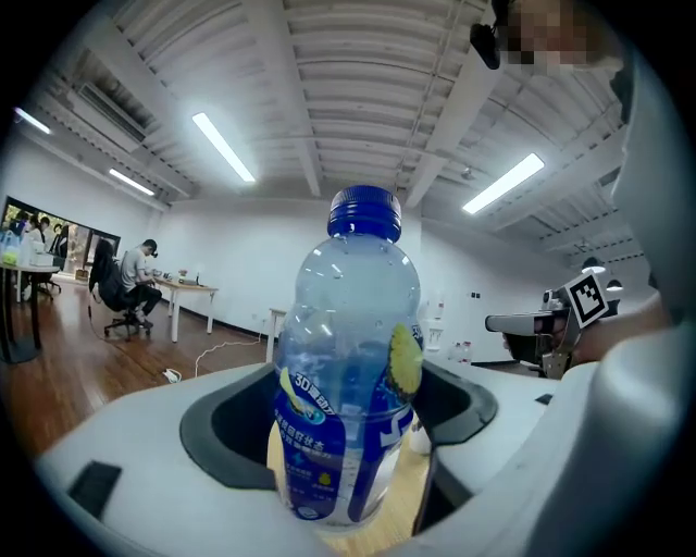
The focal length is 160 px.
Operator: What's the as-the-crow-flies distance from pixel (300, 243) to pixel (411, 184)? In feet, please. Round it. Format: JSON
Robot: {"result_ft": 7}
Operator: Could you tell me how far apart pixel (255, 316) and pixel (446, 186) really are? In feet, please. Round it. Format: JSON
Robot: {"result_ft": 13}
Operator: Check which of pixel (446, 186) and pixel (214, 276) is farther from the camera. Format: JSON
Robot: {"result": "pixel (214, 276)"}
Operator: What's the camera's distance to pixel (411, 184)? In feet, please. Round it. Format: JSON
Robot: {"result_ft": 7}
